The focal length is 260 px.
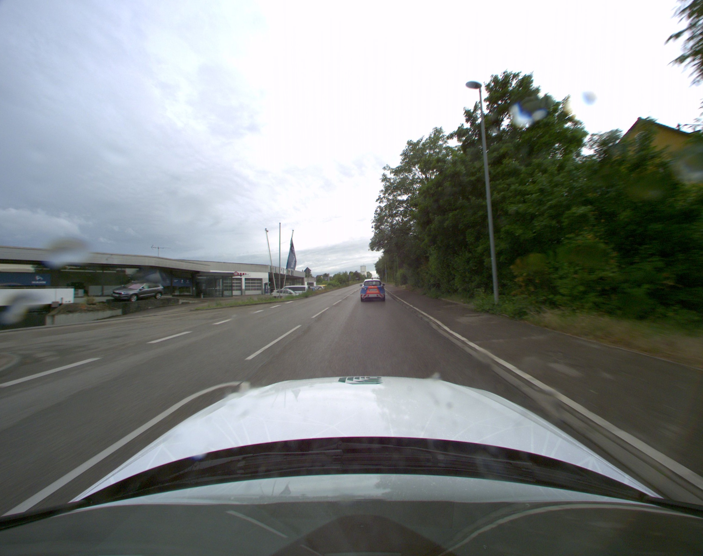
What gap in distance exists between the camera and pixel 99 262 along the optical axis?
2426cm

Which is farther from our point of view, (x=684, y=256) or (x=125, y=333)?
(x=125, y=333)

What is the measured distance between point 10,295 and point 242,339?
2710 cm

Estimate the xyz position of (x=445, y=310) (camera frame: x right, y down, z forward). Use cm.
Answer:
(360, 137, 1064)

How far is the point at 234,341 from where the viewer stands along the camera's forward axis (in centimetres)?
675

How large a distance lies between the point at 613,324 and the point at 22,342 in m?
16.6

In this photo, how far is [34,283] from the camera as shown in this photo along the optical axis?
73.3ft

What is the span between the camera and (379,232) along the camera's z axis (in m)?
25.7

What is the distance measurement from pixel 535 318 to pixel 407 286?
23.3 metres

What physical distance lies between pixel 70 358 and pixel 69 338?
4.13 m

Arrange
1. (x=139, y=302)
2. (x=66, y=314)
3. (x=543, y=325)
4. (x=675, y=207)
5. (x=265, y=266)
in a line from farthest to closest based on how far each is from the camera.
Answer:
(x=265, y=266) > (x=139, y=302) > (x=66, y=314) > (x=675, y=207) > (x=543, y=325)

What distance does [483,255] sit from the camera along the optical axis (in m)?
11.0

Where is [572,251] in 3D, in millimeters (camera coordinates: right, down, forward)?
(6218, -698, 7554)

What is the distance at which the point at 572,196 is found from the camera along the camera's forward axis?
27.7 feet

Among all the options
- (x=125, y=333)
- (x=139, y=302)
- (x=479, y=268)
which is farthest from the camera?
(x=139, y=302)

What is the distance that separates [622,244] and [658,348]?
19.7 feet

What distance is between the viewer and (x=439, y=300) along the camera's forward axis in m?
15.3

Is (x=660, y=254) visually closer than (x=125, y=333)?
Yes

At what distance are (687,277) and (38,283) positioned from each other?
128 ft

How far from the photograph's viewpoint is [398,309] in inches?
513

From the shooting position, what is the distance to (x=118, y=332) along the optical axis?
30.0 feet

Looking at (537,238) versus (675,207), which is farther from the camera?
(537,238)

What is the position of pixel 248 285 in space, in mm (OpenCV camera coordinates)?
(-19494, 1675, 47697)
